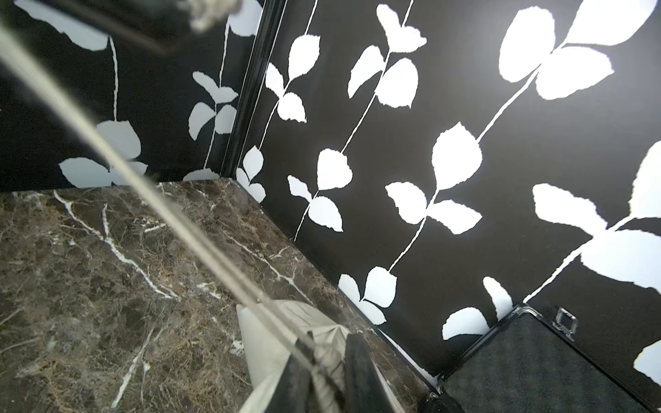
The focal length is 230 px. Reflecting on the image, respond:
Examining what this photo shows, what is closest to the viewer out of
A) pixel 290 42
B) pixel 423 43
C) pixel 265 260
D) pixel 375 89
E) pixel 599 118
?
pixel 599 118

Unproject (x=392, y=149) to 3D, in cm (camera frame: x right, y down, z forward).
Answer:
(13.0, -11.7, 45.9)

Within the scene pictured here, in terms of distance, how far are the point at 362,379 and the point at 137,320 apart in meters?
0.378

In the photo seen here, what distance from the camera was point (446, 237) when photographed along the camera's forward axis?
17.11 inches

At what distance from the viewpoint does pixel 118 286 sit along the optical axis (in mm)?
335

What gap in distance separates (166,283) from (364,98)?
0.476 meters

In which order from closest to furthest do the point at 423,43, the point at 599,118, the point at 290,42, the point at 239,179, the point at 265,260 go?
the point at 599,118
the point at 423,43
the point at 265,260
the point at 290,42
the point at 239,179

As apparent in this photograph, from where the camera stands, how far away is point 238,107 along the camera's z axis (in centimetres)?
62.7

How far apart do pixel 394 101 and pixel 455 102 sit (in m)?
0.106

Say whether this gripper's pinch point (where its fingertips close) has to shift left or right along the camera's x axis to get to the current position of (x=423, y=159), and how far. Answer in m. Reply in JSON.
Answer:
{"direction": "right", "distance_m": 0.180}

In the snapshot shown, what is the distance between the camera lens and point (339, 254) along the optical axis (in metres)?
0.569

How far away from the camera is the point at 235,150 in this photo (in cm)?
67.9

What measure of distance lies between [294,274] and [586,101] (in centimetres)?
54.1

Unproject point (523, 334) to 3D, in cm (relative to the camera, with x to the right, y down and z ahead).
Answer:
(30.6, 17.7, 36.0)

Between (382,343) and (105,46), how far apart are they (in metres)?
0.717

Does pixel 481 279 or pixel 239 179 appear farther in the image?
pixel 239 179

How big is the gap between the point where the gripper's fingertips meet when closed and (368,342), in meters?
0.431

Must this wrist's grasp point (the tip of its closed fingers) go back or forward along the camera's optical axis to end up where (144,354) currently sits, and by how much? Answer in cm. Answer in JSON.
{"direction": "forward", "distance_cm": 19.7}

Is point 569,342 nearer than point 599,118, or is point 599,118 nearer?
point 599,118

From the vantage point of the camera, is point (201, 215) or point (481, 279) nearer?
point (481, 279)

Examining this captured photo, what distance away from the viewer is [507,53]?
0.345 m

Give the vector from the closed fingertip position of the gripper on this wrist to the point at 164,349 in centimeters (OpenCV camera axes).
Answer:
(-21.6, 11.8, 21.0)

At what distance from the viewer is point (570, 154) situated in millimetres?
327

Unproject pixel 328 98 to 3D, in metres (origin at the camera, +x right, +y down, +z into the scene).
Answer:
(0.002, -0.236, 0.515)

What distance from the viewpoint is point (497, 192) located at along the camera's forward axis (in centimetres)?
38.1

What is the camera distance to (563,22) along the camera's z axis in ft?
1.019

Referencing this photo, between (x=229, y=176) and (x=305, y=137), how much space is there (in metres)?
0.295
